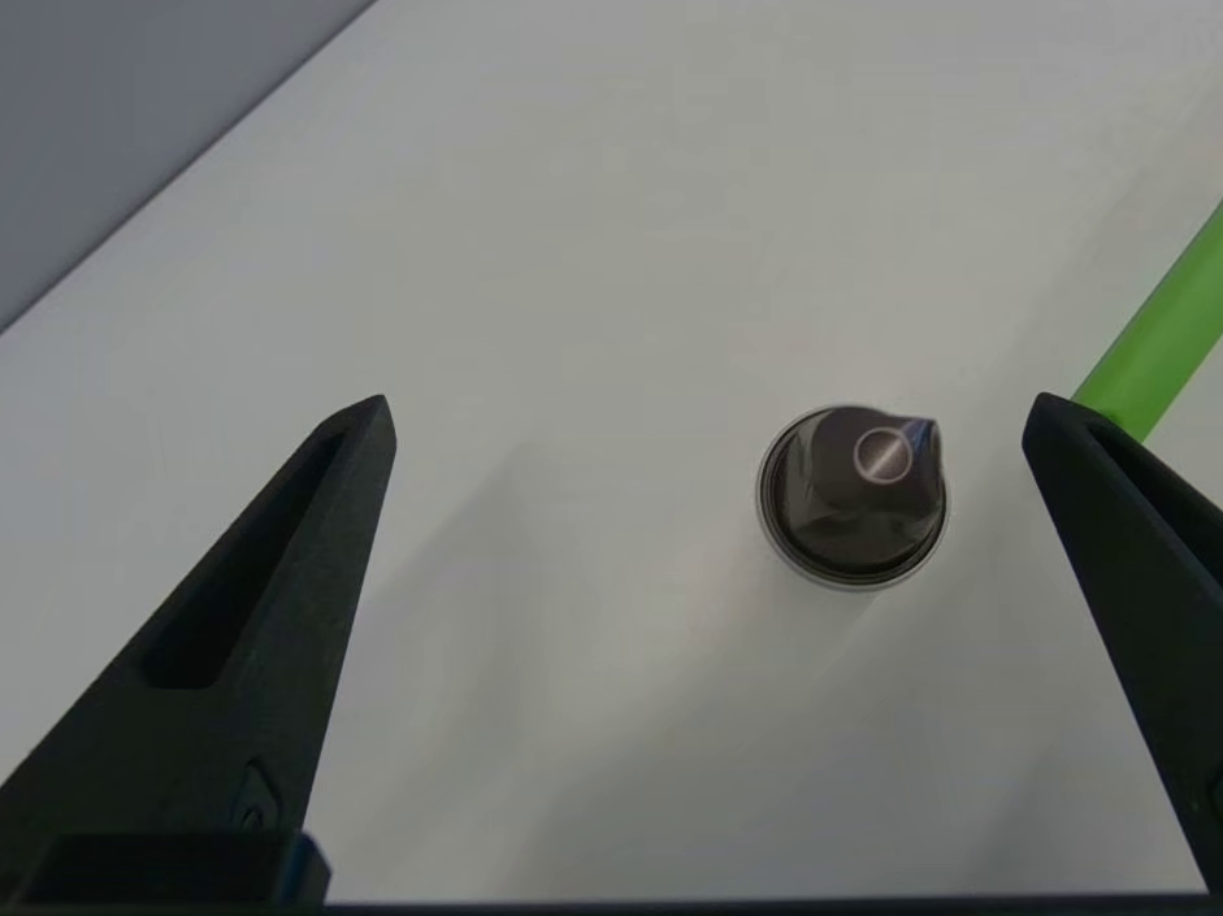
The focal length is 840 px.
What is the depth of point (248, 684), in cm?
7.3
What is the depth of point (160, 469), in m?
0.185
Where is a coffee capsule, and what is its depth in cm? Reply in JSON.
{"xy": [854, 498], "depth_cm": 14.1}
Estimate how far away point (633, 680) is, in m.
0.162
